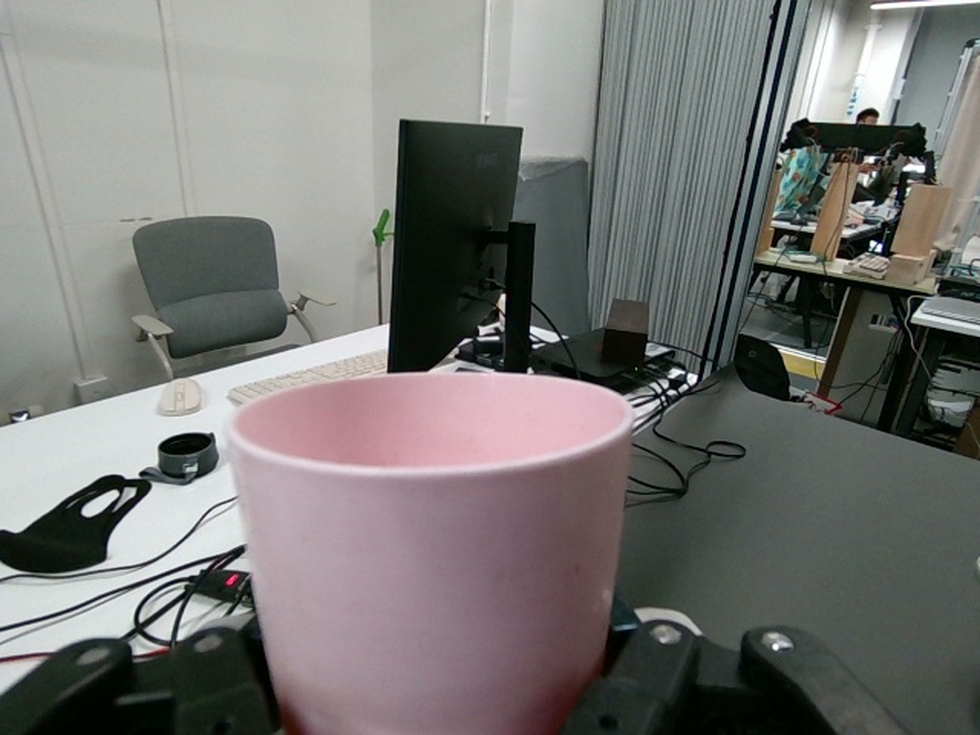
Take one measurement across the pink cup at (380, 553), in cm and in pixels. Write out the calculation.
Physical size: about 5.7 cm
Opposite edges: (248, 553), (617, 553)
Size in pixels = 617 - 248 = 369 px
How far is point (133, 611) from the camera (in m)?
0.582
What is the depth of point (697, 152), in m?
2.204
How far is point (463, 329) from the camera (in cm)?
93.1
